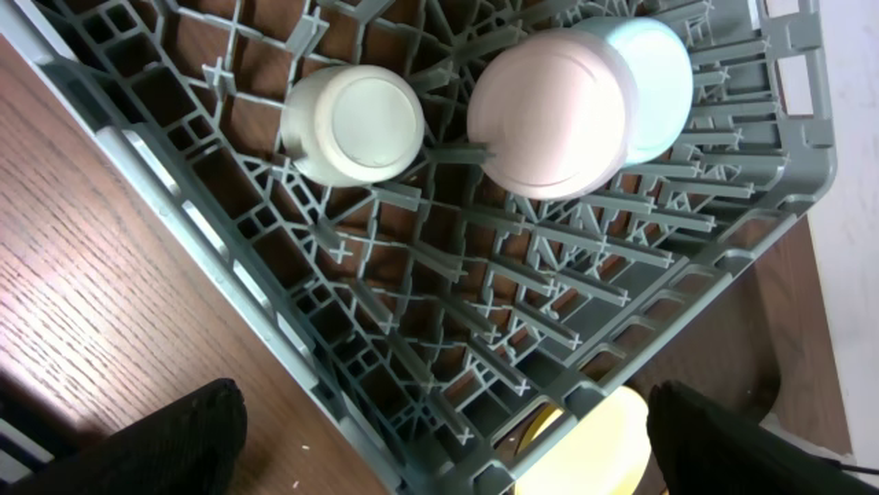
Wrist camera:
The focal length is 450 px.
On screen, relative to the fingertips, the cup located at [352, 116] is higher.
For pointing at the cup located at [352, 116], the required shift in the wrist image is up.
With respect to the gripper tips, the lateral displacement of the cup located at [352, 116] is 1.8 in left.
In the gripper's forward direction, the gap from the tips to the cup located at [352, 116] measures 6.3 in.
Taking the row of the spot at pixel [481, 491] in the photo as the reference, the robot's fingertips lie above it.
